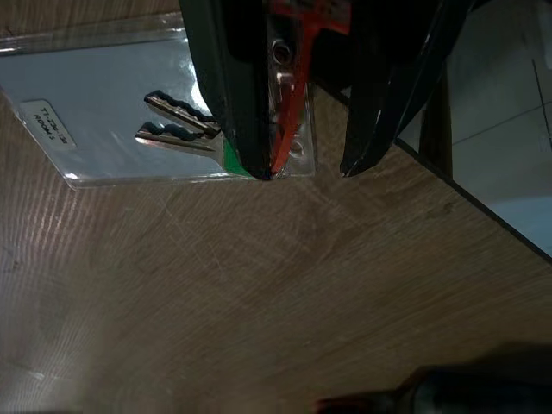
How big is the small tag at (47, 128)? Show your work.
Real span: about 2.1 cm
Opposite edges: (30, 101), (61, 149)
Span in pixels = sqrt((61 - 30)^2 + (149 - 101)^2) = 57 px
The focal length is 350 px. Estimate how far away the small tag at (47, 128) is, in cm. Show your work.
Depth = focal length * real span / span in pixels = 350 * 2.1 / 57 = 12.9 cm
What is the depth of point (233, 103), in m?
0.074
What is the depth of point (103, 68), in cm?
11.7
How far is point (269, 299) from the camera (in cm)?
22.0
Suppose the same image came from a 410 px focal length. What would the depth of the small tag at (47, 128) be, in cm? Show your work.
Depth = focal length * real span / span in pixels = 410 * 2.1 / 57 = 15.1 cm
